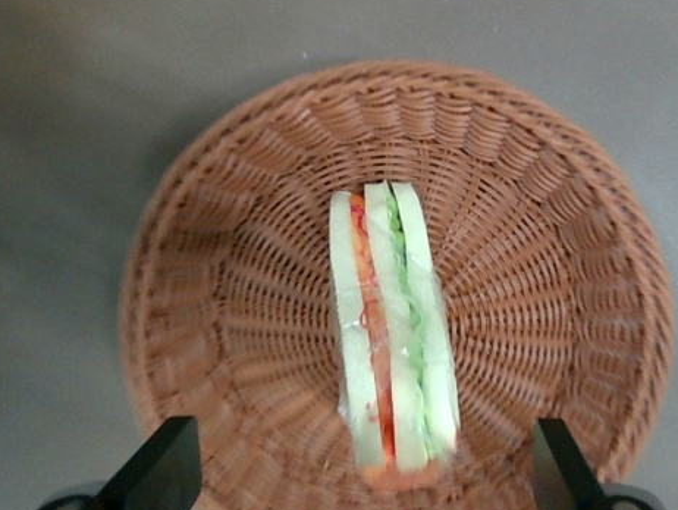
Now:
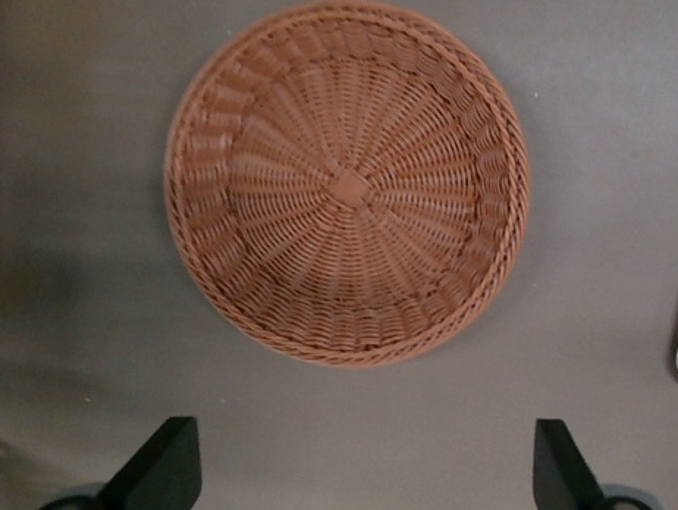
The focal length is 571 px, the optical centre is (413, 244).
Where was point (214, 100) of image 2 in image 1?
[253, 146]
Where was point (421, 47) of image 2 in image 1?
[575, 182]
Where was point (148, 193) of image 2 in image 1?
[109, 227]
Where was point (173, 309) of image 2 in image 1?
[85, 393]
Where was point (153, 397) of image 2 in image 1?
[9, 501]
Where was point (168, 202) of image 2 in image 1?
[130, 266]
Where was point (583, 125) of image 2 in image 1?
out of view
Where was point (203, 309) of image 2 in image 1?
[127, 407]
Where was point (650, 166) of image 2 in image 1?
out of view
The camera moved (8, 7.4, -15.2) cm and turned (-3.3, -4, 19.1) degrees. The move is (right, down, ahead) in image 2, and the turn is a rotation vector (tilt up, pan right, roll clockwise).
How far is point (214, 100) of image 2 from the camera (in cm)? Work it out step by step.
Same point in image 1: (253, 146)
Lens distortion: small
Without the rotation = (253, 146) rotated by (3.3, 4, -19.1) degrees = (265, 165)
Parallax in y = 165 - 100 = 65 px
Pixels from centre = 165 - 244 = -79 px
Depth = (focal length * move down - pixels from centre * move ahead) / parallax = (571 * 7.4 - (-79) * (-15.2)) / 65 = (4225.4 - 1200.8) / 65 = 3024.6 / 65 = 46.5 cm
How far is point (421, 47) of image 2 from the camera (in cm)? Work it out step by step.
Same point in image 1: (575, 182)
Lens distortion: small
Without the rotation = (575, 182) rotated by (3.3, 4, -19.1) degrees = (584, 89)
Parallax in x = 584 - 421 = 163 px
Pixels from centre = 584 - 413 = 171 px
Depth = (focal length * move right - pixels from centre * move ahead) / parallax = (571 * 8 - 171 * (-15.2)) / 163 = (4568 - (-2599.2)) / 163 = 7167.2 / 163 = 44.0 cm
